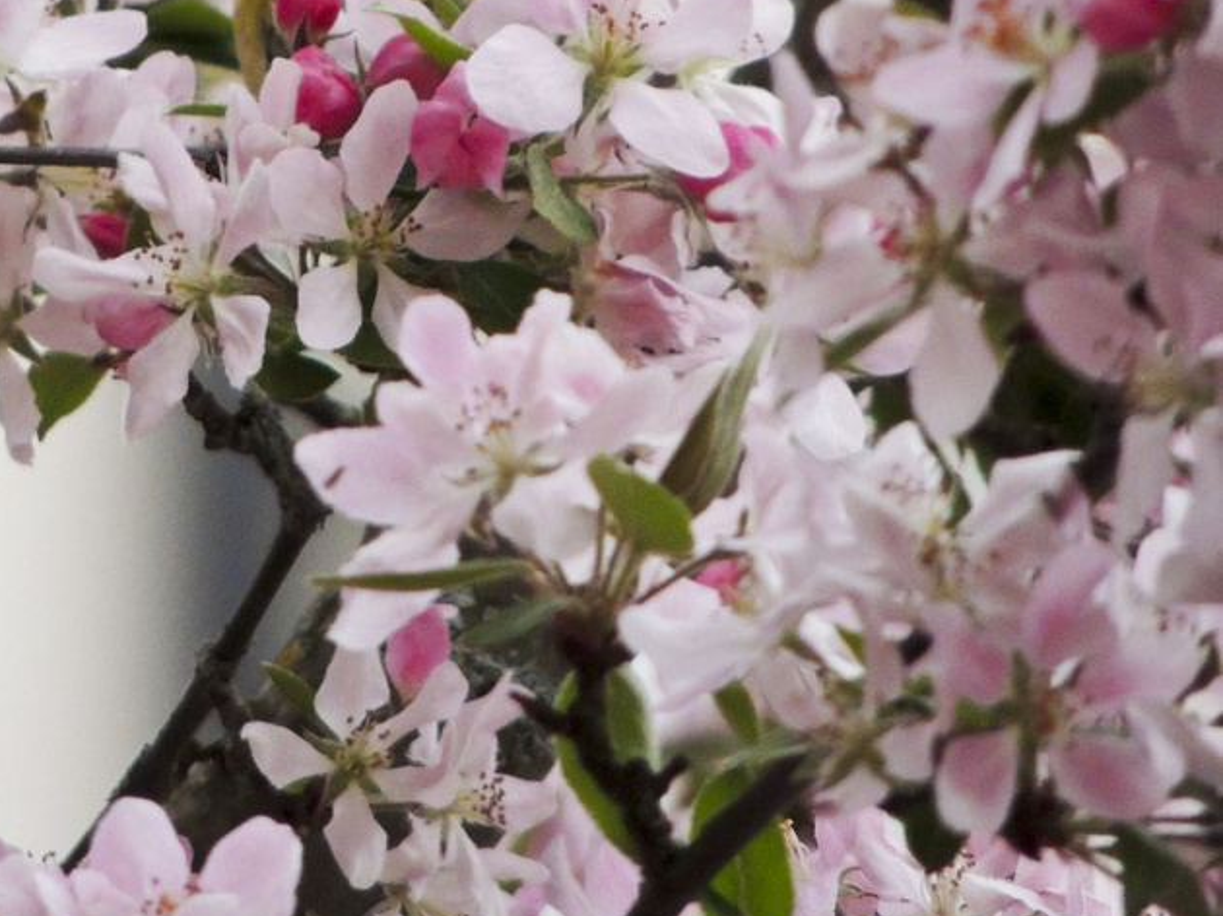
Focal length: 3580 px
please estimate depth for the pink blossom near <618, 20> ~41.5 centimetres
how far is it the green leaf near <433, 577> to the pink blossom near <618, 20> ~8.0 centimetres
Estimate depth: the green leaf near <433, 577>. ~36.2 centimetres
